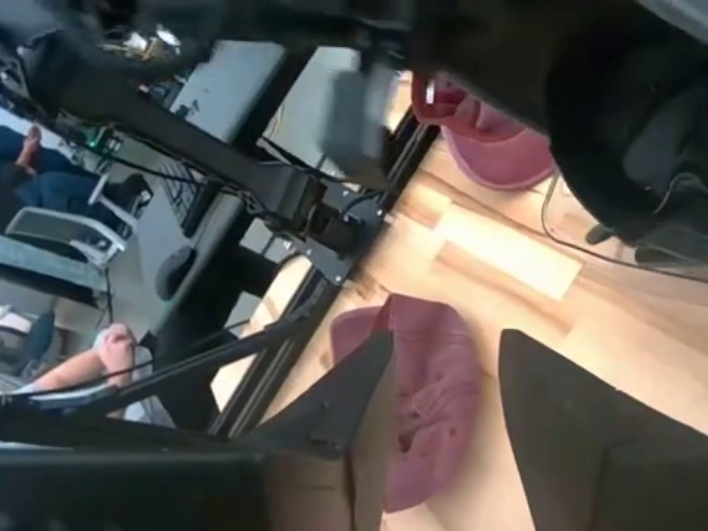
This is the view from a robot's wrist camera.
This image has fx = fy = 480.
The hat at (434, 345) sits 385 mm from the gripper's fingertips.
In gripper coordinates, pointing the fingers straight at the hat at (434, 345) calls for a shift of 18 mm to the right and 189 mm down.
